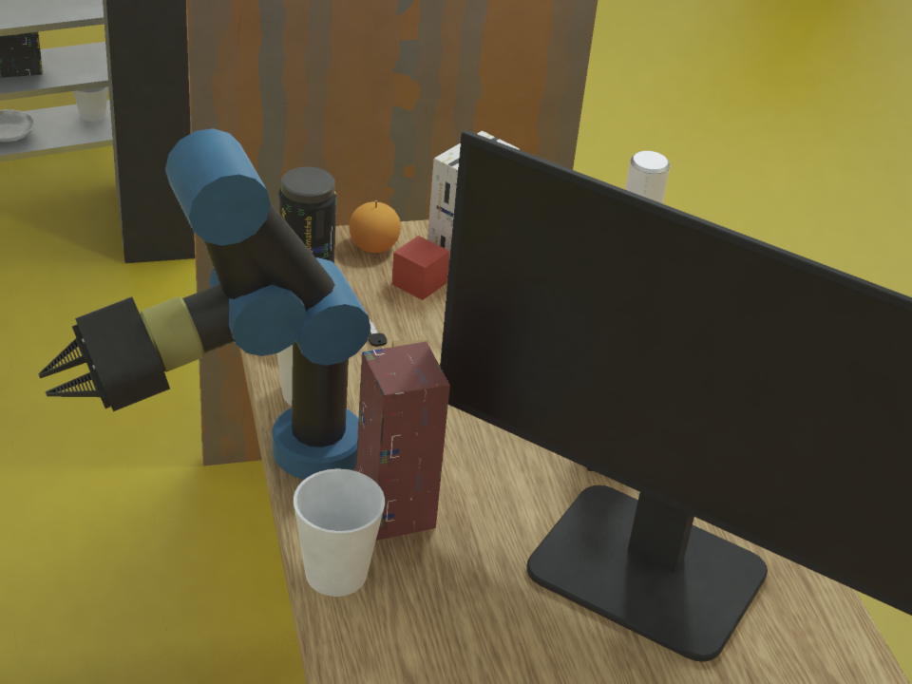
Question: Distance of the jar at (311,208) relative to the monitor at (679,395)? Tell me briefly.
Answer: Roughly 0.62 meters in a straight line.

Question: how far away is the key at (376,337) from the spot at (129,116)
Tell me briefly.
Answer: They're about 1.23 meters apart.

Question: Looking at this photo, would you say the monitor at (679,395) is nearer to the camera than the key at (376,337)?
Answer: yes

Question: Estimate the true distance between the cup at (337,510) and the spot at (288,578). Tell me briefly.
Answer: roughly 0.09 meters

